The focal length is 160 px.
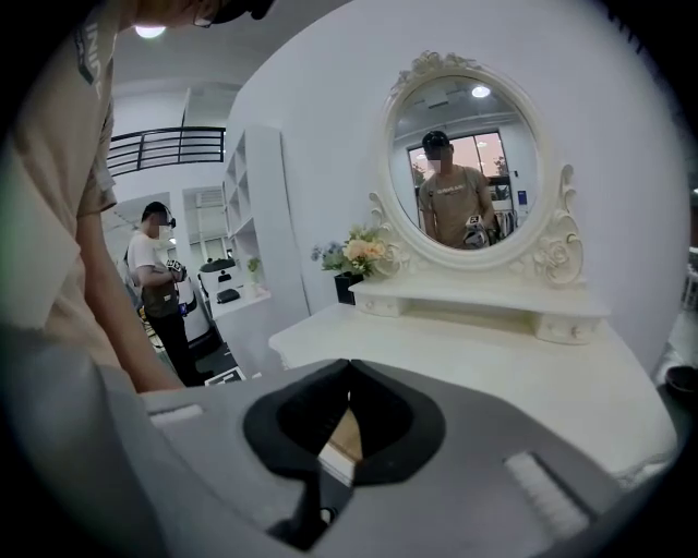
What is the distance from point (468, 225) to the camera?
428mm

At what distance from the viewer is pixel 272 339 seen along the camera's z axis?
0.496 m

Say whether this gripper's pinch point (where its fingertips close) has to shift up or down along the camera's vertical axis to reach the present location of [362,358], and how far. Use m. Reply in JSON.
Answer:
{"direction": "down", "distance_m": 0.140}

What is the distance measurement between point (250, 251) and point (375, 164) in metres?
1.446

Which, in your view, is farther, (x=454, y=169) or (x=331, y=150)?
(x=331, y=150)

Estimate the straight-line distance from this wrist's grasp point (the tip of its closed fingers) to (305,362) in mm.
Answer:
328

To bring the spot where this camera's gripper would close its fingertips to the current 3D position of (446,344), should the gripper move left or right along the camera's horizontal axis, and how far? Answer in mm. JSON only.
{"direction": "right", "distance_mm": 241}

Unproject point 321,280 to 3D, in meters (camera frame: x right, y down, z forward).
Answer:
(-0.174, 0.024, 1.012)

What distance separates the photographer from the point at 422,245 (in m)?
0.498

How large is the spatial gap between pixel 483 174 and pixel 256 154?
122.3 cm

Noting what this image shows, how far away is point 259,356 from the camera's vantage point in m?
0.950

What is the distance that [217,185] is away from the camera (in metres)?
2.293

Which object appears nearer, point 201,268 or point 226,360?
point 226,360

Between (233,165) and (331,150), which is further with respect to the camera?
(233,165)

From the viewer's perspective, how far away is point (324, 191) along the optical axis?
78.5 centimetres

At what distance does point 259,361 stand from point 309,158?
51.06 inches

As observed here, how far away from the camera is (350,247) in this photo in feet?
1.900

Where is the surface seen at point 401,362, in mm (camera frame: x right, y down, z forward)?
(115, 188, 329)

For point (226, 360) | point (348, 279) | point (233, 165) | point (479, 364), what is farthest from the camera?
point (226, 360)

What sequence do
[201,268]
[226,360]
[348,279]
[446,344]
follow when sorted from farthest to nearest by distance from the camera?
[201,268] → [226,360] → [348,279] → [446,344]

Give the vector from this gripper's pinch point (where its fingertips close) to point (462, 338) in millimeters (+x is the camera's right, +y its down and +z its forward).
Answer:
(292, 102, 246)

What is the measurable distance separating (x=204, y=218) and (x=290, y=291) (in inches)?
143.12

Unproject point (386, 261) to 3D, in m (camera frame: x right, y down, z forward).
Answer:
(0.136, -0.058, 0.589)

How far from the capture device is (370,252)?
1.718 ft

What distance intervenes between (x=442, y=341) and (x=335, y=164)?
0.820 meters

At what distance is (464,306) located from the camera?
44.8 centimetres

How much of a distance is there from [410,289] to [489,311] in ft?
0.823
